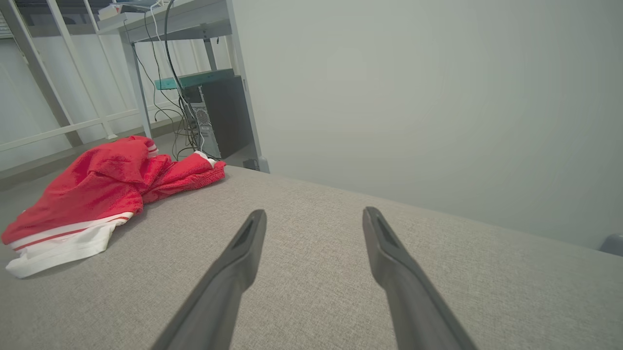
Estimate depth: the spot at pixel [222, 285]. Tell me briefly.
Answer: Somewhere near 2.9 in.
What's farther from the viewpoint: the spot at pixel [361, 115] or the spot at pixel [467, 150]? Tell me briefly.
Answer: That's the spot at pixel [361, 115].
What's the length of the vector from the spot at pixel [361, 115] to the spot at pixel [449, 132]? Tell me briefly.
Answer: They're about 7.5 in apart.
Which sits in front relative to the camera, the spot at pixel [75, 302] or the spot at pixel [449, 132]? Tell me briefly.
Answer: The spot at pixel [75, 302] is in front.
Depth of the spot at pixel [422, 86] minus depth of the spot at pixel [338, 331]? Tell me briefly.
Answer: It's 11.5 in farther away.
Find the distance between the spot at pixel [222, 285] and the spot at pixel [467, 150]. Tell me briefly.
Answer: Roughly 21.6 in.
